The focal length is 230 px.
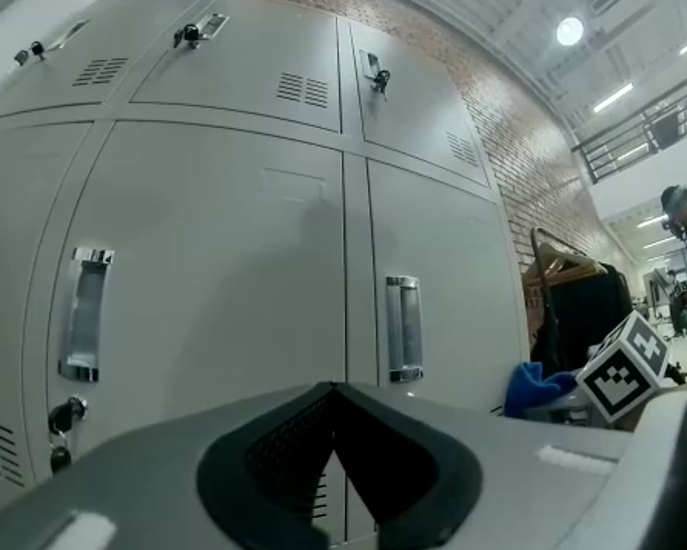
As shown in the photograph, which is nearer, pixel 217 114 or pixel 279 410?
pixel 279 410

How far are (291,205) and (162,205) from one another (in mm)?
118

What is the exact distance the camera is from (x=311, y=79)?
275 millimetres

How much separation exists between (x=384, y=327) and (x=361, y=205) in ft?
0.428

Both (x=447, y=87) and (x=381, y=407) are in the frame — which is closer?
(x=381, y=407)

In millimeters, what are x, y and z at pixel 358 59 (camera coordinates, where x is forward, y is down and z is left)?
(337, -398, -31)

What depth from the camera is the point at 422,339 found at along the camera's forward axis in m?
0.235

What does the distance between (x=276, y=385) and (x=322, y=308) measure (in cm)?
7.5

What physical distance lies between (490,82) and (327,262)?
13.875ft

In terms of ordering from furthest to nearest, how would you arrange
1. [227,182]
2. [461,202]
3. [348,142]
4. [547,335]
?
1. [547,335]
2. [461,202]
3. [348,142]
4. [227,182]

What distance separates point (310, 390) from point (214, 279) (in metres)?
0.126

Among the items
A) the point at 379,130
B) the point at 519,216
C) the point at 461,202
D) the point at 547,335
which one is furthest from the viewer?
the point at 519,216

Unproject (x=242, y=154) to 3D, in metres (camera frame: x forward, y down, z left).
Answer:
(0.207, -0.122, 0.101)

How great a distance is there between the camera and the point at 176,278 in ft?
0.526

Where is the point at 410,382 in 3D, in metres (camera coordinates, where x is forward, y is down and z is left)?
(0.218, 0.108, -0.068)

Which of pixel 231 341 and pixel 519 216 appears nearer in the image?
pixel 231 341

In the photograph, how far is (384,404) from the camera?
0.082 meters

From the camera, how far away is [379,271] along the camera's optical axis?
0.768ft

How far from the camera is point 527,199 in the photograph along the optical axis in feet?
5.620

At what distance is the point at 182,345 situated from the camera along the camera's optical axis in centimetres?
15.1

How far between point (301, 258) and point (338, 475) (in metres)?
0.200

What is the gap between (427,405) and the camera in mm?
81

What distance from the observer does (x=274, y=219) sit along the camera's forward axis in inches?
8.04
